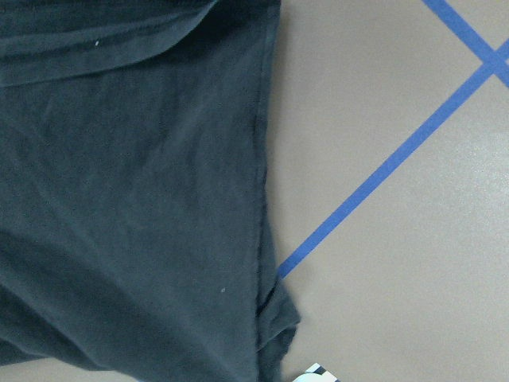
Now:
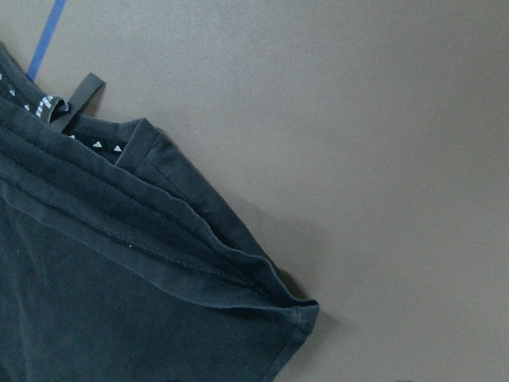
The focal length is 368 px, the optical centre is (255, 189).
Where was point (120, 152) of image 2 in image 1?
out of view
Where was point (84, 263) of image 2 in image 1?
out of view
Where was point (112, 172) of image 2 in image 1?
out of view
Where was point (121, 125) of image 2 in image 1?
out of view
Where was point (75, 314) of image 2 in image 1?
out of view
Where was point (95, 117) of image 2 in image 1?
out of view
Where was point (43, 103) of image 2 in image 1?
out of view
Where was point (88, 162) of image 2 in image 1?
out of view
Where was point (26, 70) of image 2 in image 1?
out of view
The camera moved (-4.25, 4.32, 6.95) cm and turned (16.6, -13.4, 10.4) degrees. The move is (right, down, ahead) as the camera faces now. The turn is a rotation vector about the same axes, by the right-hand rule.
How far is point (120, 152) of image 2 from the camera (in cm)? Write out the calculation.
Match in image 1: out of view, so can't triangulate
Estimated depth ≈ 26.5 cm
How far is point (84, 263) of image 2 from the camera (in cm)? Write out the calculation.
Match in image 1: out of view, so can't triangulate
Estimated depth ≈ 27.4 cm
